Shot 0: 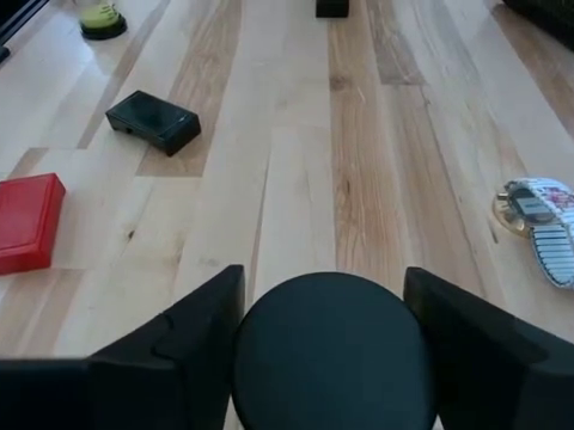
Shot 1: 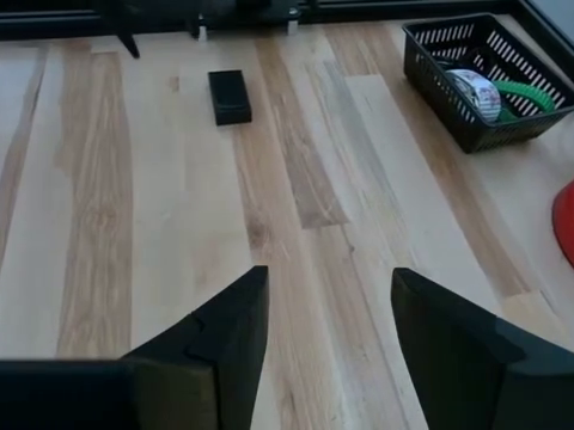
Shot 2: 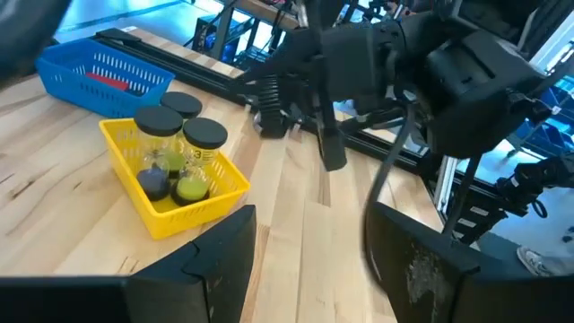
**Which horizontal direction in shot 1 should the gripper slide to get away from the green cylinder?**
left

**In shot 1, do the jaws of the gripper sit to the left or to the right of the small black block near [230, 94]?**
right

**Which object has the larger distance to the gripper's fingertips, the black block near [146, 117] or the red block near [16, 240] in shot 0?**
the black block

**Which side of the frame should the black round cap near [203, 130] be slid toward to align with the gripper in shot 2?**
right

